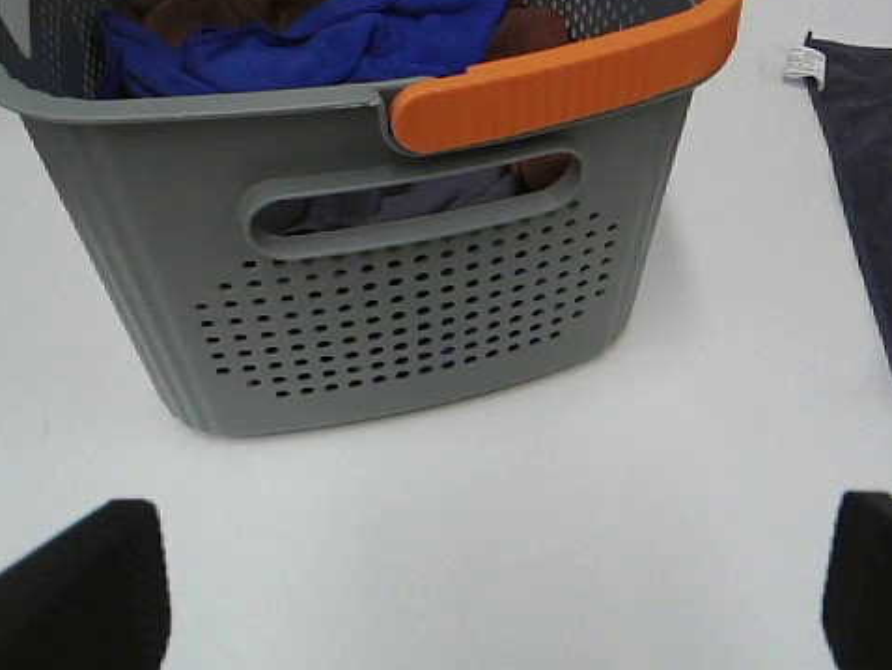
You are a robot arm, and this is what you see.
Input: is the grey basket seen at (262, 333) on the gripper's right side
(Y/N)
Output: N
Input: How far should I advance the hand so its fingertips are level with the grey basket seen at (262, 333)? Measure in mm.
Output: 233 millimetres.
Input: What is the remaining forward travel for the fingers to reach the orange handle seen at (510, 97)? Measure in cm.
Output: Roughly 19.3 centimetres ahead of the tips.
